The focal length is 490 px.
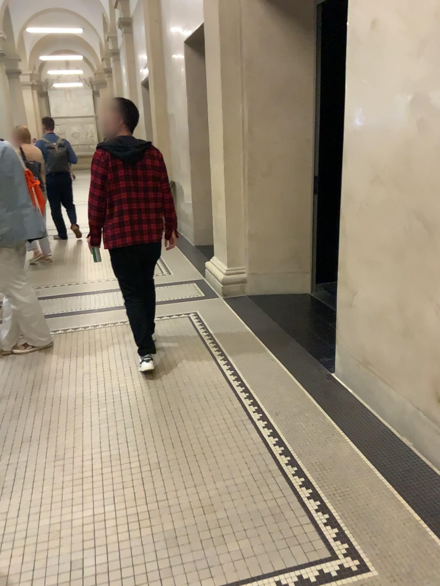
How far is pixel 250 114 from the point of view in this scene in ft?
14.2

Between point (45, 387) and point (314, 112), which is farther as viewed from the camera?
point (314, 112)

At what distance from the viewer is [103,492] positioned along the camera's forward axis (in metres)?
2.18

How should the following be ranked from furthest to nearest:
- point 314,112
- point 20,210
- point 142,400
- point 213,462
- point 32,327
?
point 314,112 > point 32,327 > point 20,210 > point 142,400 > point 213,462

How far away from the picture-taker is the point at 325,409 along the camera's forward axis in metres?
2.77

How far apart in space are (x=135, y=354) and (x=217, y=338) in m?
0.66

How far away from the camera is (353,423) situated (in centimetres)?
262

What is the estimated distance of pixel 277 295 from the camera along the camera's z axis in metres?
4.73

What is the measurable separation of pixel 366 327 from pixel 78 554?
1777mm

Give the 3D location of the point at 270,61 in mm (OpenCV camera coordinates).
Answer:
(424, -1969, 4191)

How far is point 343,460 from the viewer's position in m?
2.33

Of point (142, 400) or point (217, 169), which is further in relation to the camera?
point (217, 169)

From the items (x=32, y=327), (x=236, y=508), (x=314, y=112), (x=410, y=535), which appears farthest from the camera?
(x=314, y=112)

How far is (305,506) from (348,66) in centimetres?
214

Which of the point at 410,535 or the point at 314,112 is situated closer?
the point at 410,535

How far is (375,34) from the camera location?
2285mm

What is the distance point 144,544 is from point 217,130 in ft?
11.7

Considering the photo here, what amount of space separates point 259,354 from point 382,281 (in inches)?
49.9

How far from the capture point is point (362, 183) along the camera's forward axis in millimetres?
2578

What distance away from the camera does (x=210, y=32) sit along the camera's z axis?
434 centimetres

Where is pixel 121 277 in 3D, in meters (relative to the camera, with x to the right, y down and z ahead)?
(-0.66, -0.10, 3.25)

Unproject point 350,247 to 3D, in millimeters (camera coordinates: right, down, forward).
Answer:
(731, -249, 2756)

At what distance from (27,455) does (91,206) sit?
155 cm
